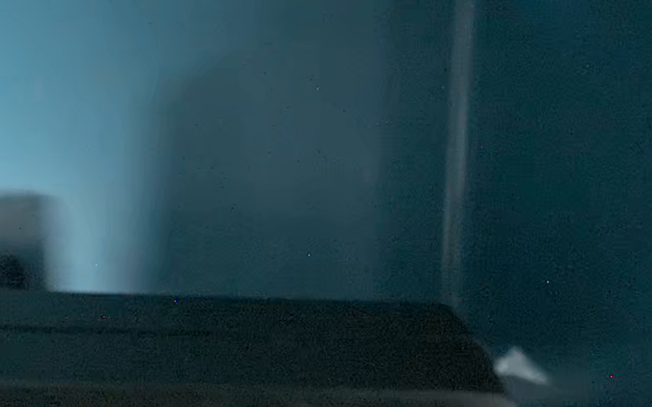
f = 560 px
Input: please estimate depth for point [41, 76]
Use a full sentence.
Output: The z-distance from the camera to point [41, 76] is 115mm.
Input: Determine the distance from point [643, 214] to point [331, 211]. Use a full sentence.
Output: Measured in 3D, the distance from point [643, 214] to point [331, 211] is 60mm.
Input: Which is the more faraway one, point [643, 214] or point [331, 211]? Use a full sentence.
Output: Of point [643, 214] and point [331, 211], the more remote from the camera is point [331, 211].
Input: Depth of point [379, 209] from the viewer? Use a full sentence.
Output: The distance between the lens and point [379, 209] is 132mm.
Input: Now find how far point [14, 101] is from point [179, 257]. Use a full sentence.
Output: The straight-line distance between point [179, 257] and point [14, 101] is 49mm.
